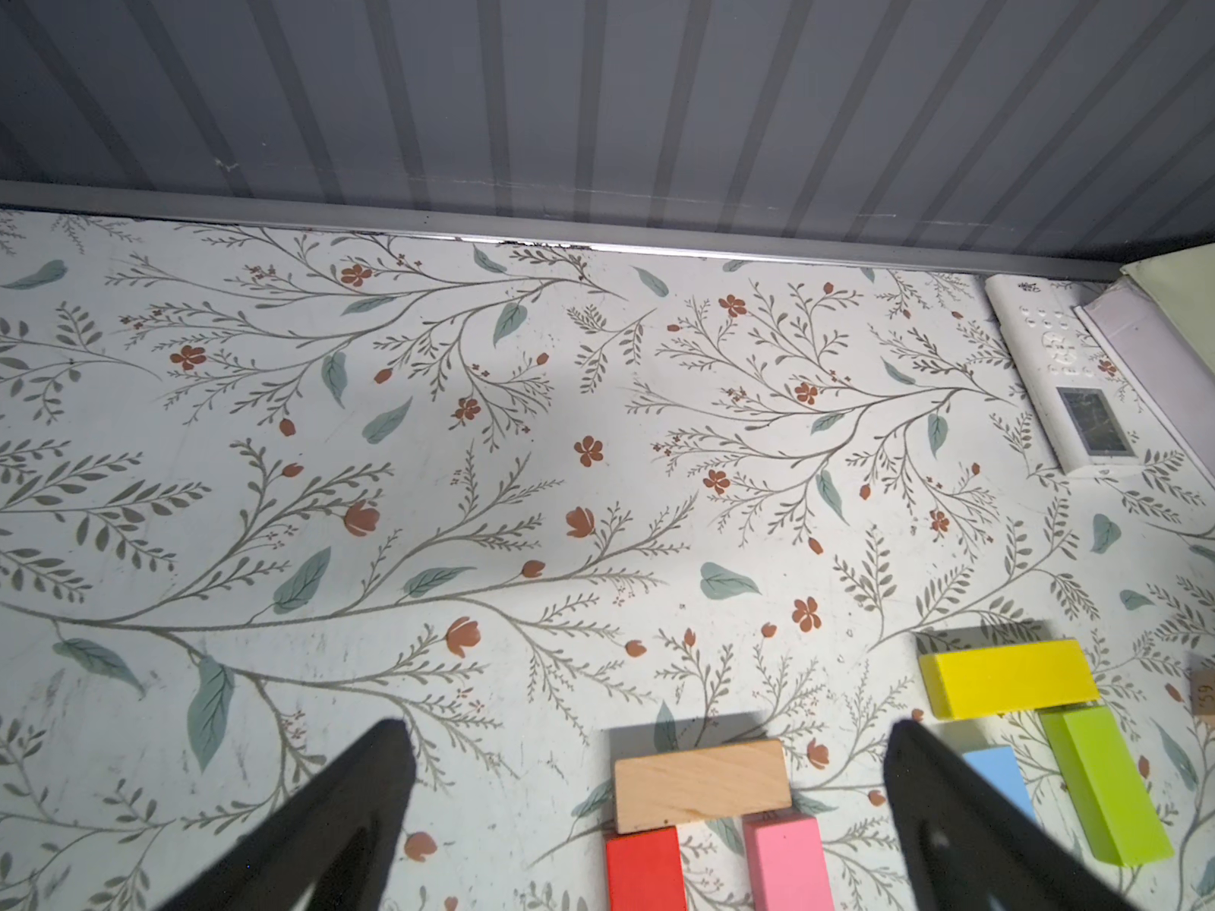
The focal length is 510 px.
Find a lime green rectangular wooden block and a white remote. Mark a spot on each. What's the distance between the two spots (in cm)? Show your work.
Lime green rectangular wooden block: pixel (1125, 830), depth ≈ 23.8 cm
White remote: pixel (1058, 355), depth ≈ 36.5 cm
Offset across the image ≈ 24.1 cm
Depth offset = 36.5 - 23.8 = 12.7 cm
Total distance = sqrt(offset across the image^2 + depth offset^2) = sqrt(24.1^2 + 12.7^2) = 27.2 cm
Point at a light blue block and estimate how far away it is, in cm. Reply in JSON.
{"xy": [1003, 767], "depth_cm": 24.0}
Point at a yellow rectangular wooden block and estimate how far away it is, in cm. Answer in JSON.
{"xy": [1038, 675], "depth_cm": 26.4}
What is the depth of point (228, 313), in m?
0.283
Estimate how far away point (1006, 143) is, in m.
0.373
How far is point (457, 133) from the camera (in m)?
0.328
